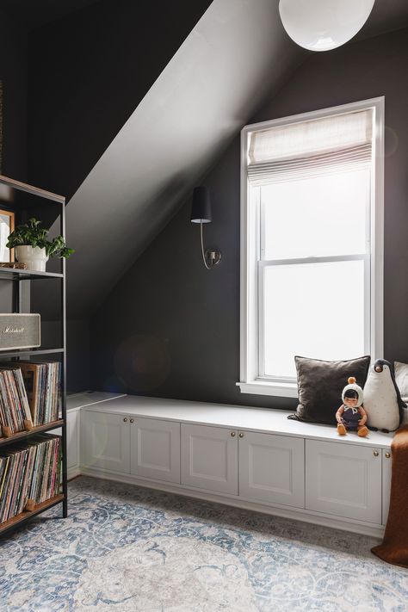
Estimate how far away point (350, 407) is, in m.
2.436
